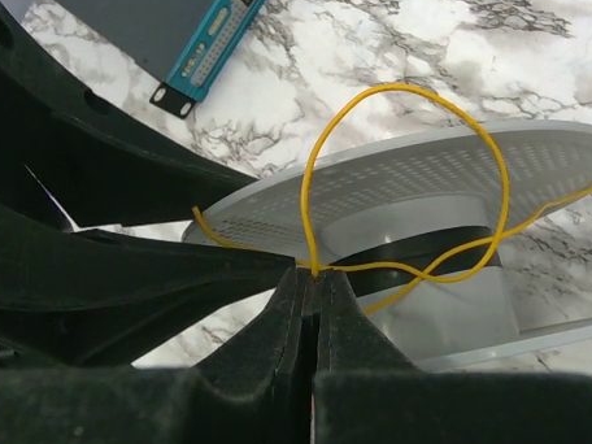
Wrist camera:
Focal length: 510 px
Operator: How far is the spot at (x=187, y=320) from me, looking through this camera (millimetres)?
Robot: 190
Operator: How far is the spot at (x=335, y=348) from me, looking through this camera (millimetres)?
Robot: 86
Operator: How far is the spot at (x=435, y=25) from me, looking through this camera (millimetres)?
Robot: 356
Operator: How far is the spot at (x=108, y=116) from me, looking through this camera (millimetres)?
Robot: 154
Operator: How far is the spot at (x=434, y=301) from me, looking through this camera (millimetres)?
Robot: 191
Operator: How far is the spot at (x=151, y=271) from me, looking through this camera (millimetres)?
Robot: 146
